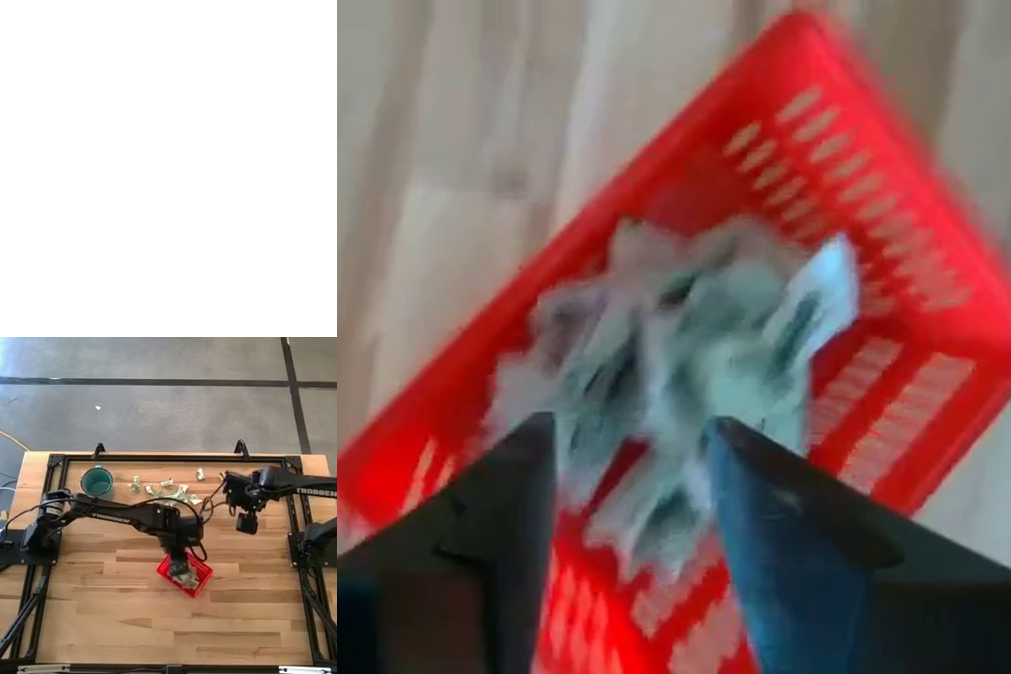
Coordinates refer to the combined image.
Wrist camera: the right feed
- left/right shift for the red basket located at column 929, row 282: right 9 centimetres
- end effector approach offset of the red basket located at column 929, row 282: 7 centimetres
